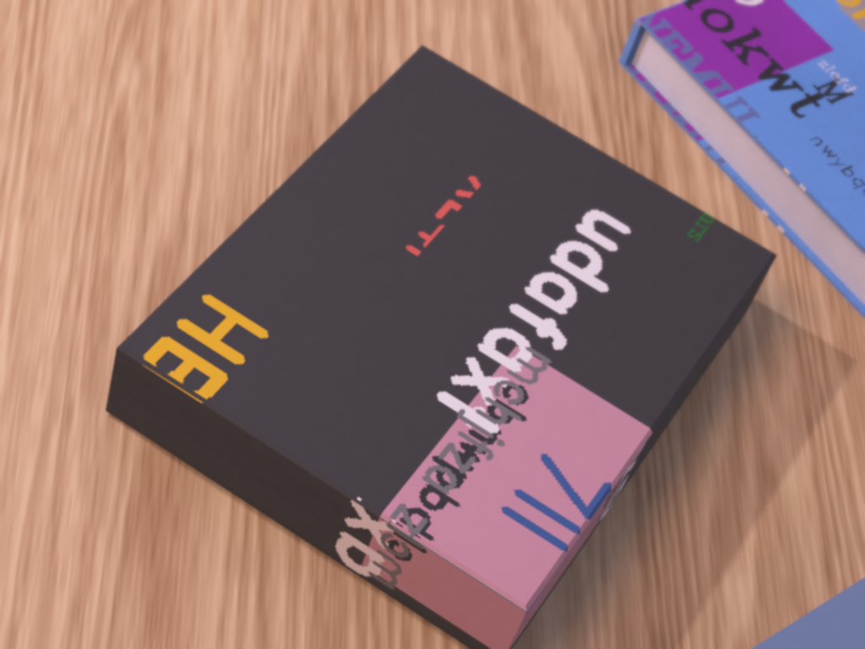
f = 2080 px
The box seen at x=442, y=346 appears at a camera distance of 16.2 inches.
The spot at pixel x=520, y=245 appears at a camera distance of 17.1 inches.
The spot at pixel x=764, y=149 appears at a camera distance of 18.9 inches.
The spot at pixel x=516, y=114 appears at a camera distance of 18.0 inches.
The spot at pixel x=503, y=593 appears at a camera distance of 14.9 inches.
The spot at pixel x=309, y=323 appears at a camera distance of 16.0 inches.
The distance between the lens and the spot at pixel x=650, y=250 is 17.4 inches.
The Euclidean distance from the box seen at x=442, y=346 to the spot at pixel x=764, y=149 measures 4.4 inches.
